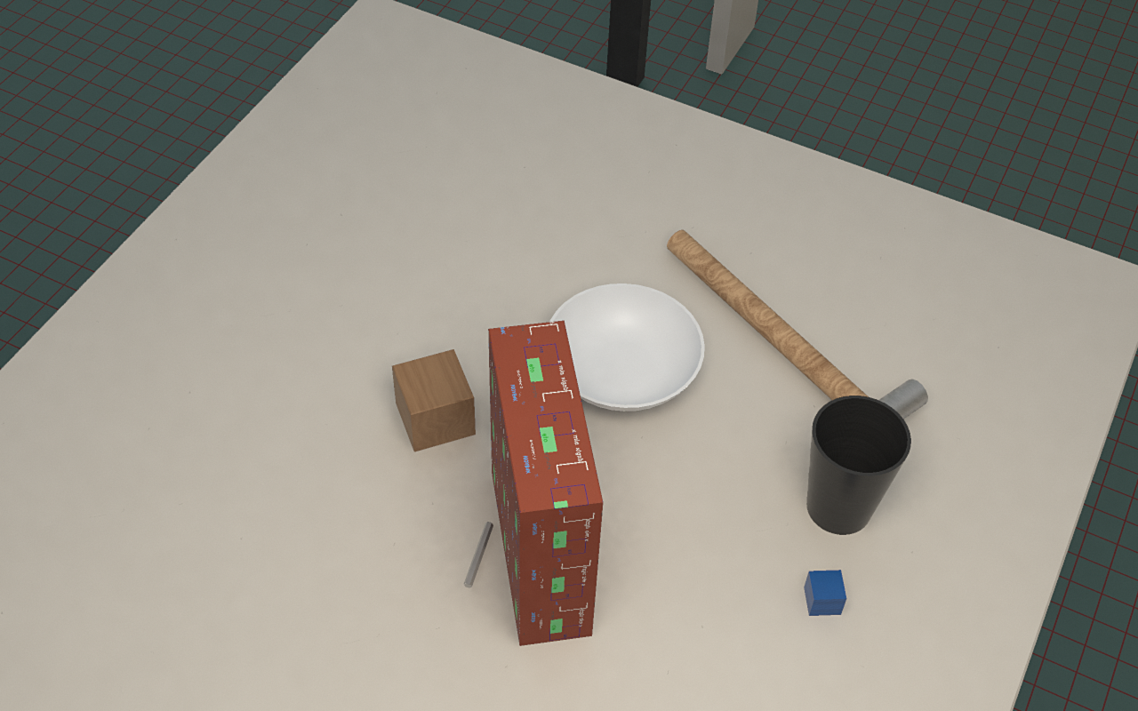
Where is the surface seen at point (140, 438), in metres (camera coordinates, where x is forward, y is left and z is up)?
(1.319, 0.382, -0.074)

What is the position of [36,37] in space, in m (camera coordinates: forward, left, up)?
(2.909, 1.047, 0.625)

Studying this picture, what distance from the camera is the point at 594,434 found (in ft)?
4.382

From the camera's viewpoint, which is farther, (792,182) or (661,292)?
(792,182)

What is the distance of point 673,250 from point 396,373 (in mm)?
323

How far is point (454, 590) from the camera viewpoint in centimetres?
123.2

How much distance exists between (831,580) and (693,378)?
0.226 m

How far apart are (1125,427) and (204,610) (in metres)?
1.677

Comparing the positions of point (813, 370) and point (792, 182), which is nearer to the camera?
point (813, 370)

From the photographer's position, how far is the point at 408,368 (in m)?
1.304

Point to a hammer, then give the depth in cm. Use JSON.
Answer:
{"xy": [783, 331], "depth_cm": 138.4}

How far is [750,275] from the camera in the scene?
1461 millimetres

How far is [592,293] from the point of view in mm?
1395

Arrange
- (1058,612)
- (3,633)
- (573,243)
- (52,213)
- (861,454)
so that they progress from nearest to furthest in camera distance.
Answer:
(3,633) → (861,454) → (573,243) → (1058,612) → (52,213)

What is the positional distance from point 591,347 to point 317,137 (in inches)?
15.90

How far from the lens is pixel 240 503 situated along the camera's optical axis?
4.198 feet

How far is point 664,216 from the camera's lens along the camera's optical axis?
1.508m

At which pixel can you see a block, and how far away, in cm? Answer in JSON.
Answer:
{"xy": [825, 593], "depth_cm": 120.9}

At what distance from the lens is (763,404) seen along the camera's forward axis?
1.362m
